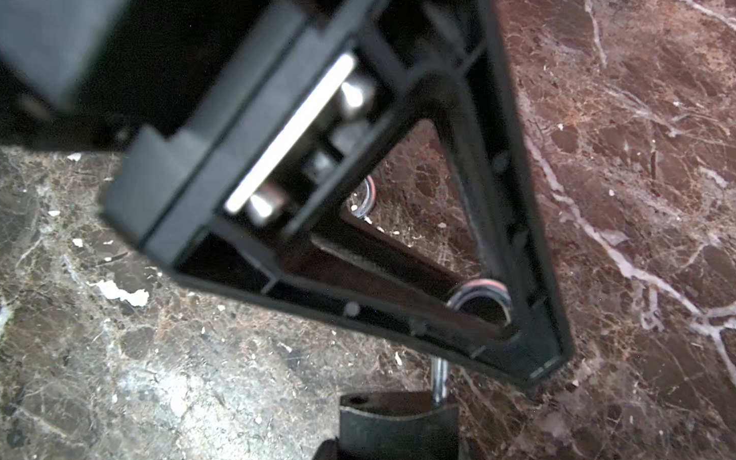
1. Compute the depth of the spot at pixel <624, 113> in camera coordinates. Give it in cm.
Somewhere near 19.8 centimetres.
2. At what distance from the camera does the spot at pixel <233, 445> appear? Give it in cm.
About 16.0 centimetres.
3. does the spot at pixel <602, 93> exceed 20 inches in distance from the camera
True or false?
False
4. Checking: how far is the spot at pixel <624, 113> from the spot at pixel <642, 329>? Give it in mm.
roughly 119 millimetres
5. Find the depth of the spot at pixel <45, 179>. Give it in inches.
Approximately 8.9 inches.
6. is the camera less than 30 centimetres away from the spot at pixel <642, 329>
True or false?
True
